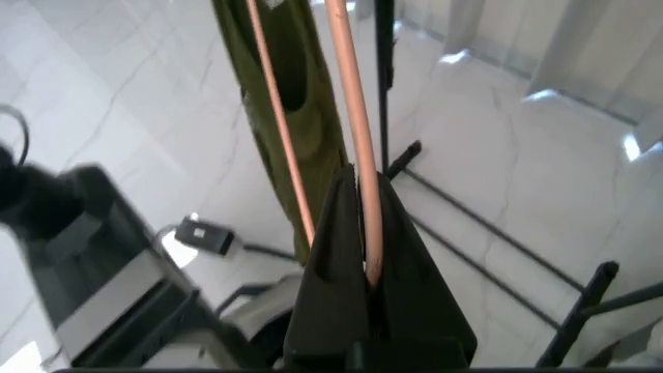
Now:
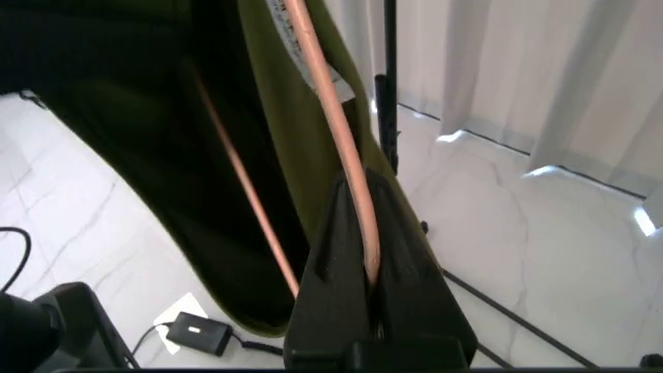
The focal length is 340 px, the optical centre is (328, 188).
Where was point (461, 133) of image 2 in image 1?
[464, 54]
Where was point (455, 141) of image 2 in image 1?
[457, 63]
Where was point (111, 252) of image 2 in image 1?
[116, 164]
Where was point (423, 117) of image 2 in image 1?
[426, 38]
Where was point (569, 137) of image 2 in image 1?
[573, 59]
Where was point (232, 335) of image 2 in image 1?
[234, 238]
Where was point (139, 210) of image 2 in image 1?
[140, 125]
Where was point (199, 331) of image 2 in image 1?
[203, 233]
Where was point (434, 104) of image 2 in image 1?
[440, 19]
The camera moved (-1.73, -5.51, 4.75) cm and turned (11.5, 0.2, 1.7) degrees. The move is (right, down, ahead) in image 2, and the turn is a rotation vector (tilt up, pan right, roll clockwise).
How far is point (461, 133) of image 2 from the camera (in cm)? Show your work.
In image 1: (464, 54)
Lens distortion: small
Without the rotation = (464, 54) rotated by (-11.5, -0.2, -1.7) degrees = (452, 124)
Parallax in x = 452 - 461 = -9 px, too small to triangulate
Depth by eye ≈ 158.2 cm
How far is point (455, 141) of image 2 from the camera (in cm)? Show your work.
In image 1: (457, 63)
Lens distortion: small
Without the rotation = (457, 63) rotated by (-11.5, -0.2, -1.7) degrees = (446, 133)
Parallax in x = 446 - 455 = -9 px, too small to triangulate
Depth by eye ≈ 156.4 cm
